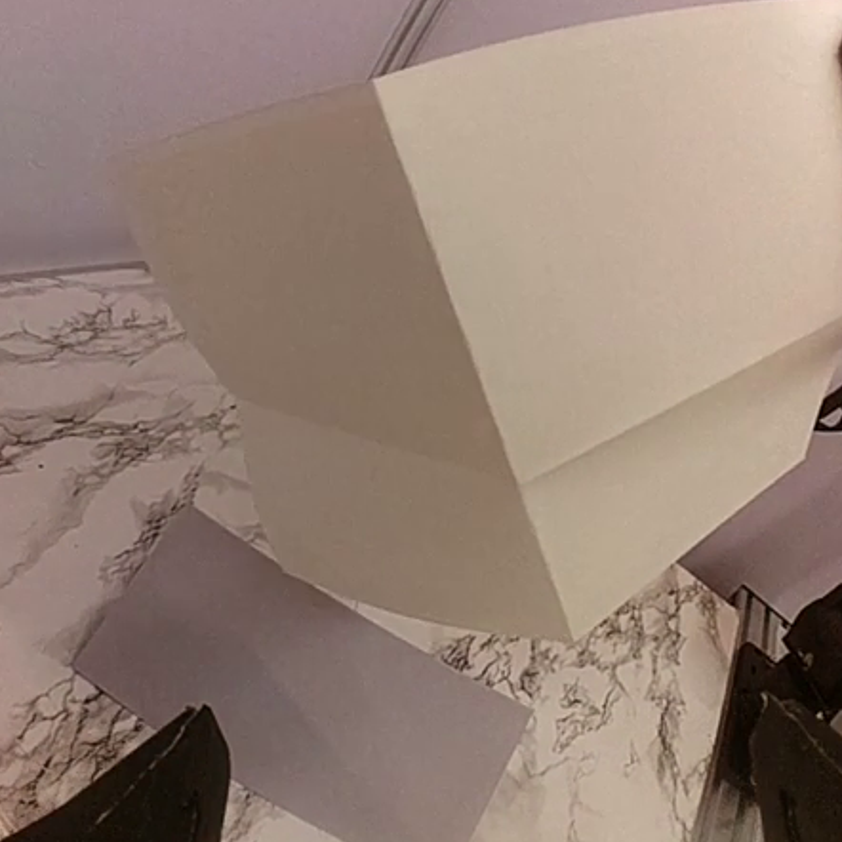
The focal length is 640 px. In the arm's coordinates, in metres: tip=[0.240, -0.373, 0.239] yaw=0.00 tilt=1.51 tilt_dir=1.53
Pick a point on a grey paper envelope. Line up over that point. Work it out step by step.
Grey paper envelope: at (347, 724)
Where the gripper would land: below the picture
Offset right in the picture ≈ 0.030 m
Offset up in the picture ≈ 0.130 m
Picture right, in the arm's axes = (cos(yaw), sin(yaw)) = (cos(0.00), sin(0.00)) = (1.000, 0.000)
Picture up, in the arm's axes = (-sin(yaw), cos(yaw)) = (0.000, 1.000)
Move = offset right · picture right + offset up · picture up = 0.030 · (1.000, 0.000) + 0.130 · (0.000, 1.000) = (0.030, 0.130) m
Target = tip + move = (0.240, -0.373) + (0.030, 0.130) = (0.270, -0.243) m
Length of the move = √(0.030² + 0.130²) = 0.133 m
Lined up before moving (within 0.02 m)? 0.133 ≥ 0.02, so no
